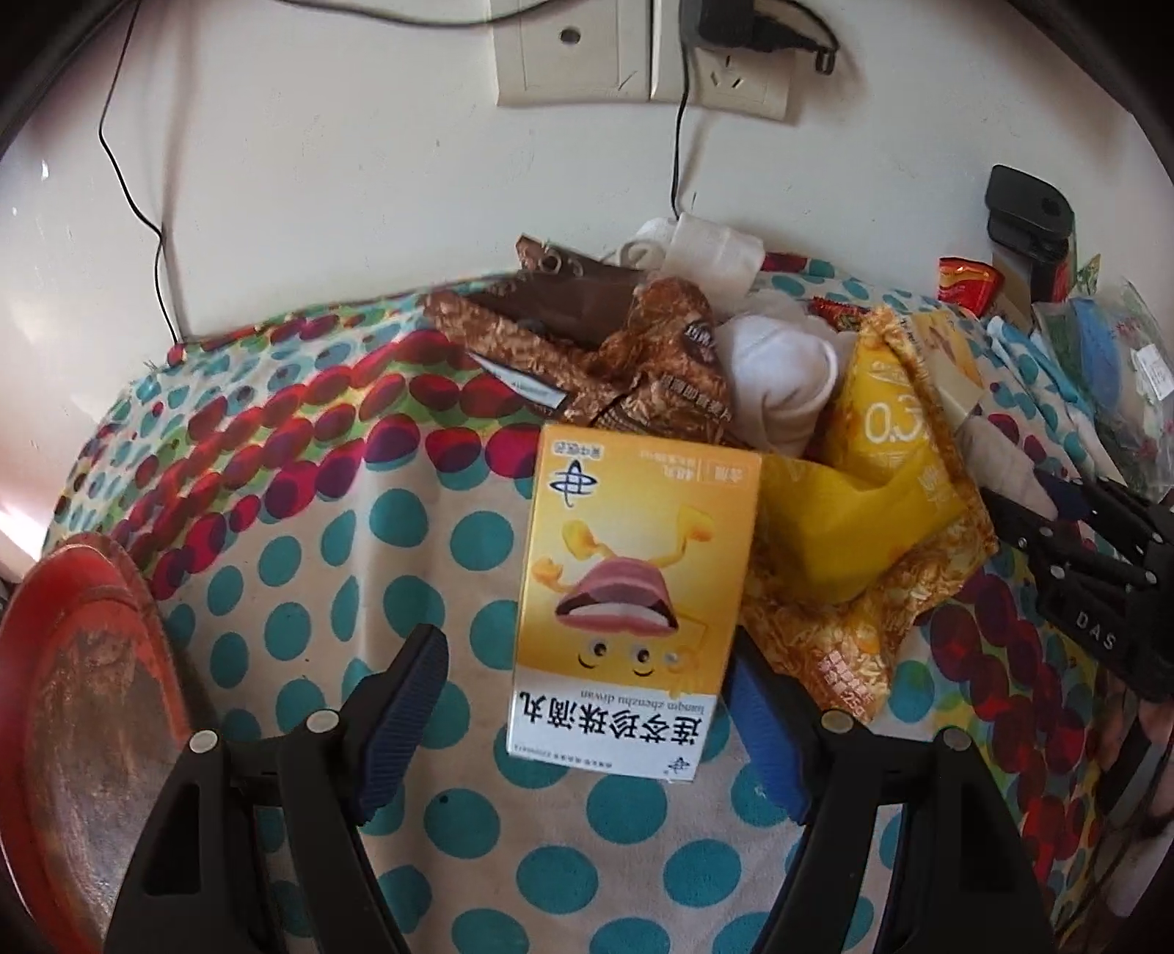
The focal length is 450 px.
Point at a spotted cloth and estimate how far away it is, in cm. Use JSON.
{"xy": [320, 481], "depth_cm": 18.2}
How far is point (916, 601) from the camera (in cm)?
12.9
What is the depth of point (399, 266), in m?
0.254
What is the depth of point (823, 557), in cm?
11.3
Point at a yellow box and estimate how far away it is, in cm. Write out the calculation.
Position in the image: (642, 528)
Edges: (521, 591), (736, 617)
Apparent size = √((736 - 521)² + (617 - 591)²) = 217 px
Actual size ≈ 4.7 cm
Distance from the camera = focal length · actual size / apparent size = 450 · 4.7 / 217 = 9.7 cm
